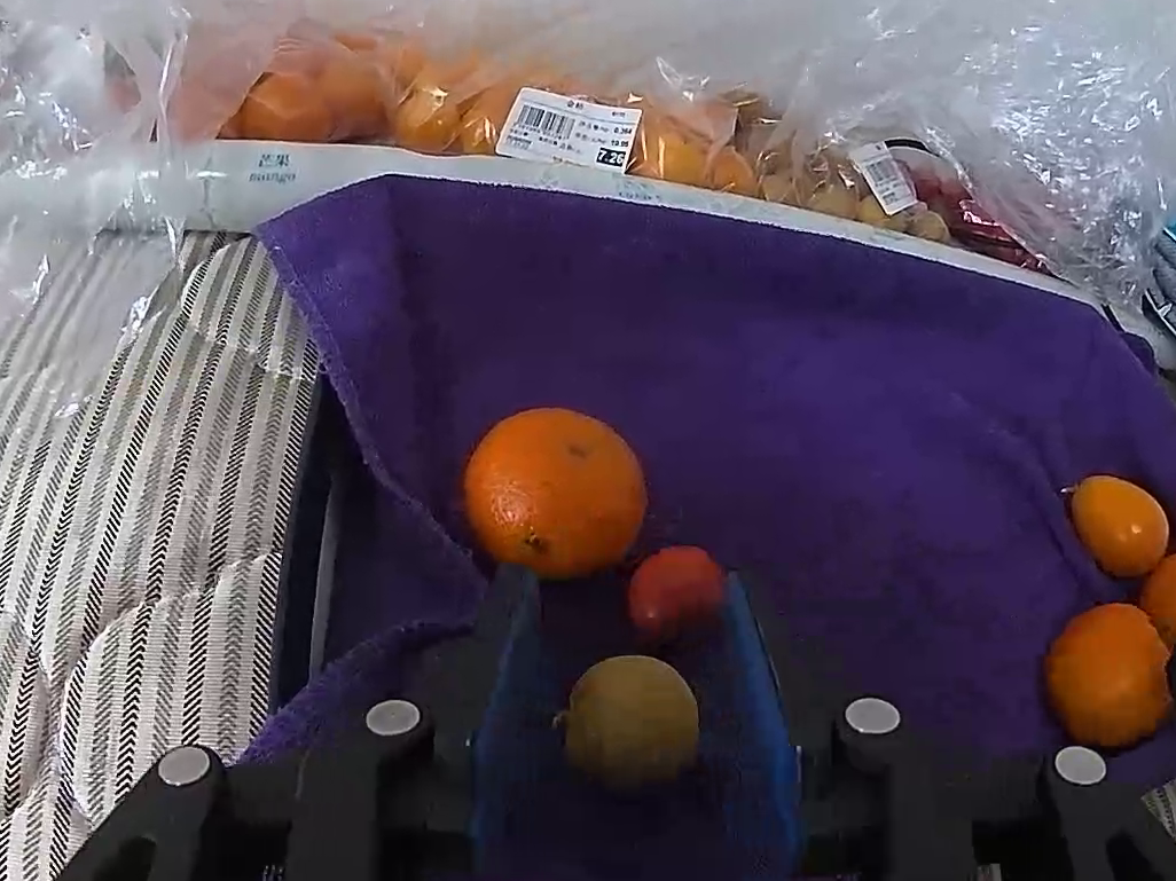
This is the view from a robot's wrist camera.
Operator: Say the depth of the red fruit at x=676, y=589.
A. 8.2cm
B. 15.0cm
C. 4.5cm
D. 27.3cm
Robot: B. 15.0cm
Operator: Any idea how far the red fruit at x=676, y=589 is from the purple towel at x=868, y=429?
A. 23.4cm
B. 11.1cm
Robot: B. 11.1cm
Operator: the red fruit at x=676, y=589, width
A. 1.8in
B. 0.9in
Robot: B. 0.9in
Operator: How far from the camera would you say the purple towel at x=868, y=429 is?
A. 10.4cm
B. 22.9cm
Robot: B. 22.9cm
